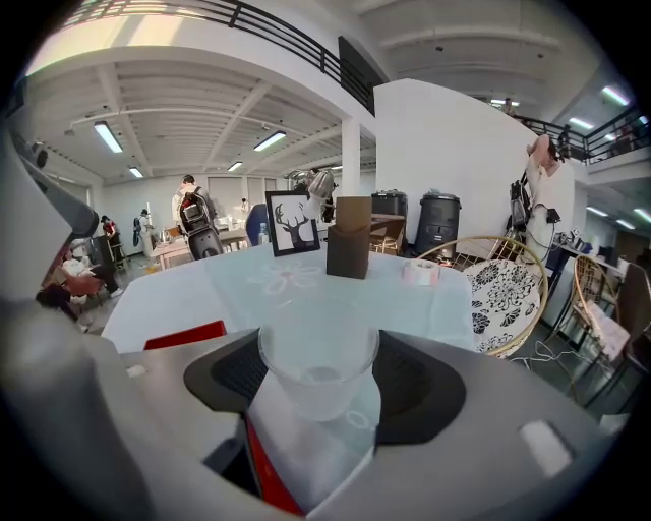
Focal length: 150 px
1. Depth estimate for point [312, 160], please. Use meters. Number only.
4.65
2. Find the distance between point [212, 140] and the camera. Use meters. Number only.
2.65
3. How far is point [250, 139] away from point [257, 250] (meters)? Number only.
4.08
